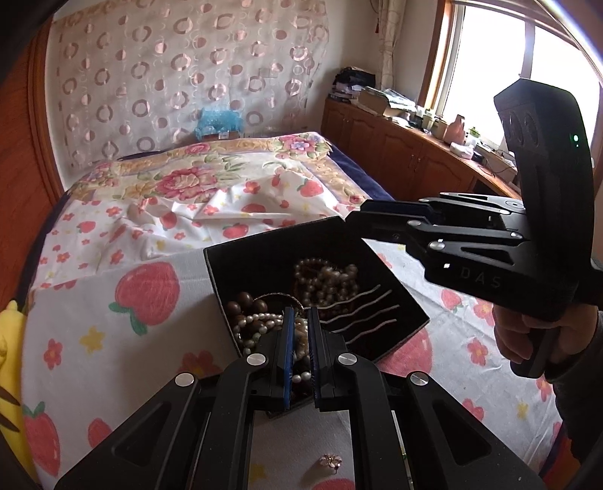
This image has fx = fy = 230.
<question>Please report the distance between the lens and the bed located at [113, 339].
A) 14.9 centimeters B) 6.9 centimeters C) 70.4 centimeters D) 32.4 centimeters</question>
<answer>A)</answer>
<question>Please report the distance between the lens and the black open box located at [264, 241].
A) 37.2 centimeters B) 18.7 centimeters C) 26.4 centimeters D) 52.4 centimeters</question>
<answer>B)</answer>
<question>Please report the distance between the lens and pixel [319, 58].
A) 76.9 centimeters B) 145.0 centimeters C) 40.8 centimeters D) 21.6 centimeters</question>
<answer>B)</answer>
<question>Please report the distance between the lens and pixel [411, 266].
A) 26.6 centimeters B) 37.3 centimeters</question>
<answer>A)</answer>
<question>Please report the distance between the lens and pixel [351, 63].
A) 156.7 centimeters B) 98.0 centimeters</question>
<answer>A)</answer>
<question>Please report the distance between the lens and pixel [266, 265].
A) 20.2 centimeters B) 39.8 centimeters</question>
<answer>A)</answer>
